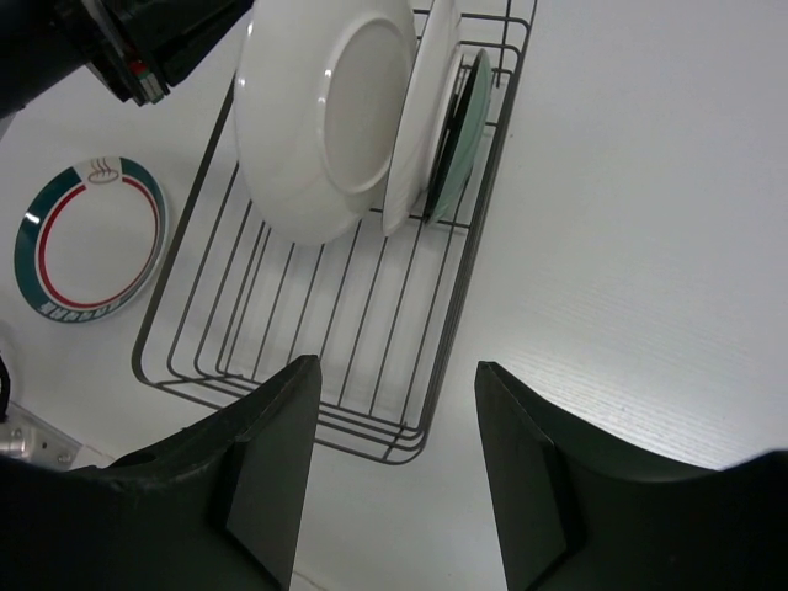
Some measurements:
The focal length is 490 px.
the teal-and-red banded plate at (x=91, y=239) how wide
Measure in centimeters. 19.9 cm.
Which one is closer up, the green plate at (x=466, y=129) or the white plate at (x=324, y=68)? The white plate.
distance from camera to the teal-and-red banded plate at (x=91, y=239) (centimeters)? 55.6 cm.
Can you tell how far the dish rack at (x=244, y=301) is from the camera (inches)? 19.6 in.
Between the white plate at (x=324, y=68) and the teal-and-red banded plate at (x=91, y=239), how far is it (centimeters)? 43.2 cm.
